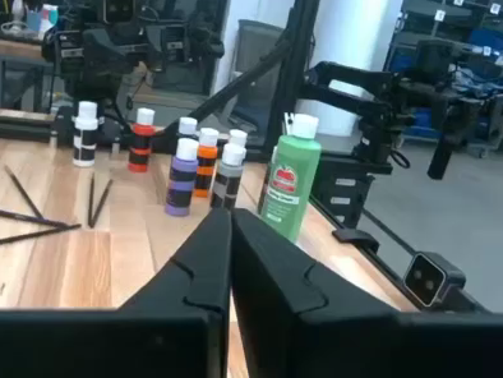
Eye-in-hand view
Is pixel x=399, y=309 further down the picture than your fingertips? yes
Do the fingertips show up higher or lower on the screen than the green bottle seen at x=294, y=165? lower
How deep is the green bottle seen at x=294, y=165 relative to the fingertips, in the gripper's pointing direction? 0.336 metres
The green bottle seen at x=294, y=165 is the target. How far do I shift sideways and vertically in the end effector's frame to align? right: 0.095 metres, then down: 0.117 metres
